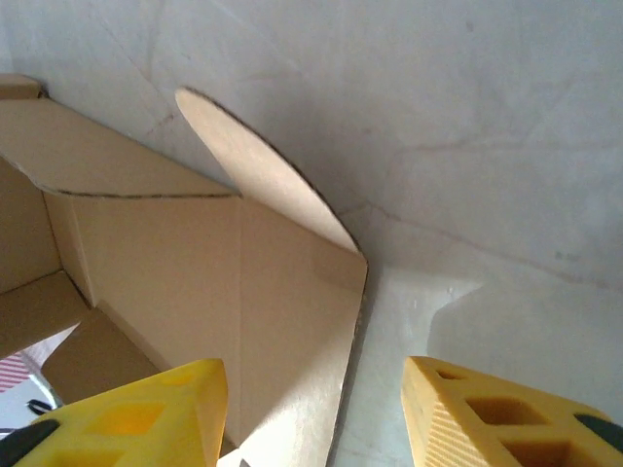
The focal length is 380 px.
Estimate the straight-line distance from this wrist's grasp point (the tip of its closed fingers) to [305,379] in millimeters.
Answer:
46

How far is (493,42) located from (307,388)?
0.118 metres

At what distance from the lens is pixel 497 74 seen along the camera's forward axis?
0.068 metres

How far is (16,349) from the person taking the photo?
0.241 metres

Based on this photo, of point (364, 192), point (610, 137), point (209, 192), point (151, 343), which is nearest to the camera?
point (610, 137)

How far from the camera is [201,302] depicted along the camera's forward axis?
16.7 centimetres

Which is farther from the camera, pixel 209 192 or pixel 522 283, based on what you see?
pixel 209 192

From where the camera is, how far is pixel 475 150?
0.074 metres

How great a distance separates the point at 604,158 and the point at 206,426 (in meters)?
0.088

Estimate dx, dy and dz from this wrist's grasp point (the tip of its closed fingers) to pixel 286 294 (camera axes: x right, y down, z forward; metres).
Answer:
(-0.008, -0.015, 0.034)

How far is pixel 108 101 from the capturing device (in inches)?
6.36

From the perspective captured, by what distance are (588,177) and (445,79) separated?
0.101ft

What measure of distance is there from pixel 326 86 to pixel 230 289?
0.088 m

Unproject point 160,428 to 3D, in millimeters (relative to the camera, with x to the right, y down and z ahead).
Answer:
(-24, 31, 61)

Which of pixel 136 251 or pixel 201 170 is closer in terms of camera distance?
pixel 201 170

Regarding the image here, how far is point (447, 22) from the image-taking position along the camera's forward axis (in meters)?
0.070

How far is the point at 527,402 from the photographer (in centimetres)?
6.7

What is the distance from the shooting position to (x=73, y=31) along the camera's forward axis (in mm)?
161

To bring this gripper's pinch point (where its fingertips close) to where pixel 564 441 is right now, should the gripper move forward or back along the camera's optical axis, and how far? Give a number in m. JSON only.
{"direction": "back", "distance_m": 0.036}

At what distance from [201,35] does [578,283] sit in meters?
0.115

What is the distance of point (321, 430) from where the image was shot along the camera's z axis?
139 millimetres

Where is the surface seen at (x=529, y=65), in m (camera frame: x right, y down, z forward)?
(0.038, -0.029, 0.064)

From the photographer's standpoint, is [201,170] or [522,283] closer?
[522,283]

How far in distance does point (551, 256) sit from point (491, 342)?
0.025m

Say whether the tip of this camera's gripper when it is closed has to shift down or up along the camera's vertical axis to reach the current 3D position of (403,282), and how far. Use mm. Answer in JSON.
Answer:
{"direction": "up", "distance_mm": 23}

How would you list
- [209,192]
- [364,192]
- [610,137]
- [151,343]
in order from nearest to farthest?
1. [610,137]
2. [364,192]
3. [209,192]
4. [151,343]

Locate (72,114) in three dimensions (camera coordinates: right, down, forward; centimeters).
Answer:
(-11.1, -5.7, 17.9)
